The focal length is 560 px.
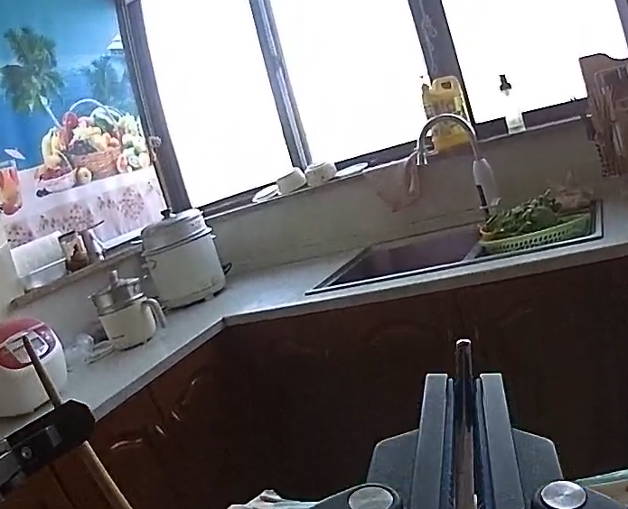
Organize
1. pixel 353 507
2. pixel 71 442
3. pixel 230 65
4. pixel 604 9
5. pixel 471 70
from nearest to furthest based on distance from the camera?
pixel 353 507, pixel 71 442, pixel 604 9, pixel 471 70, pixel 230 65

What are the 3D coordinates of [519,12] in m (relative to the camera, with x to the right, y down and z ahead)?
(0.658, -0.830, 1.666)

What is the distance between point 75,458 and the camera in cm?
111.6

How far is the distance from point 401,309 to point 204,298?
2.801ft

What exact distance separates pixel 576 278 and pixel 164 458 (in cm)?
109.8

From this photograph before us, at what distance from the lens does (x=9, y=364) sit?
120.4 cm

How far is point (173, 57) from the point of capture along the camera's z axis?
2.39m

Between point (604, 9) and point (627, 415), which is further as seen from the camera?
point (604, 9)

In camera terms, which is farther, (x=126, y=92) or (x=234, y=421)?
(x=126, y=92)

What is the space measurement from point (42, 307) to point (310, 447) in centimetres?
97.5

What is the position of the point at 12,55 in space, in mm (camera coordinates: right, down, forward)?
(-1209, -725, 1823)

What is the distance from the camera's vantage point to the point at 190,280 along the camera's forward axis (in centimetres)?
192.4

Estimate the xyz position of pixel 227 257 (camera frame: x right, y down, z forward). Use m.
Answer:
(-0.363, 0.014, 2.301)

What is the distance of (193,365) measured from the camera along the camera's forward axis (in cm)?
150.3

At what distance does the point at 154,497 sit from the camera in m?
1.27

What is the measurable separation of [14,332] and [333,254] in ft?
3.72

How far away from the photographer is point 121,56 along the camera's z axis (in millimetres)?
2349

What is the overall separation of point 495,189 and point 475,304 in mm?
466

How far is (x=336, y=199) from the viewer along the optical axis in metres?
1.98

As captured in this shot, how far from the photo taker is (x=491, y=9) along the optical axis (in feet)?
5.62

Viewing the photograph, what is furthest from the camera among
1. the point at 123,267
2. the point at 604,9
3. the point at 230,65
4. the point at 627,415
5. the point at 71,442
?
the point at 230,65

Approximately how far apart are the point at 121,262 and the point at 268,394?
2.611 feet

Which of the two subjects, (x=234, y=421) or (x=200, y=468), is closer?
(x=200, y=468)
